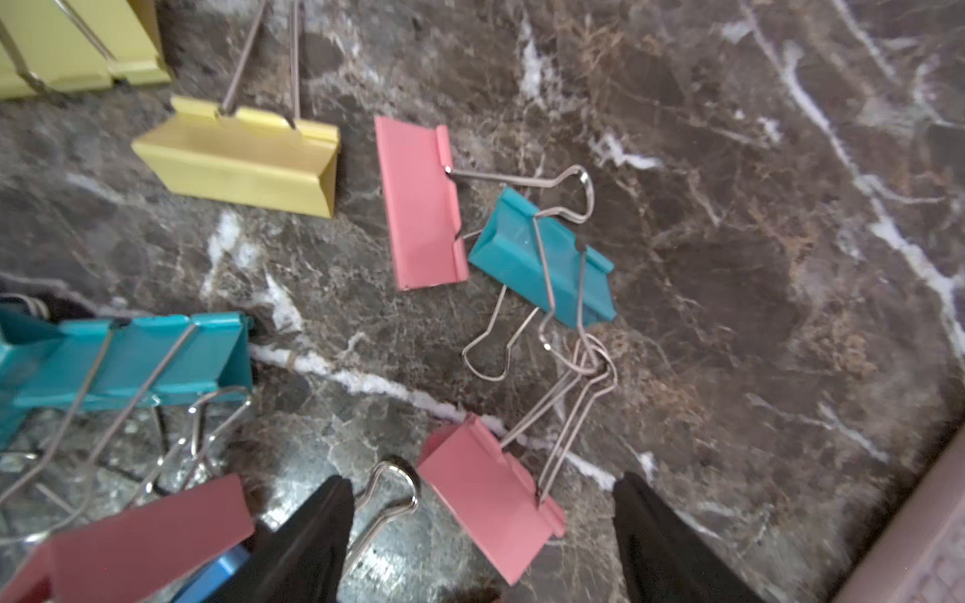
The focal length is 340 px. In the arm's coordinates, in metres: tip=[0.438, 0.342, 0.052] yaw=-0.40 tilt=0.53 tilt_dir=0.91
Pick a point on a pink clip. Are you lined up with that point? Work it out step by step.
Pink clip: at (490, 512)
Where the gripper would land: (473, 471)
Offset right in the picture ≈ 0.005 m
Offset up in the picture ≈ -0.013 m
Picture right, in the arm's axes = (cos(yaw), sin(yaw)) = (cos(-0.40), sin(-0.40)) = (0.921, -0.389)
Picture up, in the arm's axes = (-sin(yaw), cos(yaw)) = (0.389, 0.921)
Move = offset right * picture right + offset up * picture up = 0.005 * (0.921, -0.389) + (-0.013) * (0.389, 0.921) = (0.000, -0.014) m
Target = tip + move = (0.438, 0.342) + (0.000, -0.014) = (0.438, 0.328) m
Distance to move = sqrt(0.000^2 + (-0.014)^2) = 0.014 m
Lined up (within 0.02 m)? 0.014 < 0.02, so yes
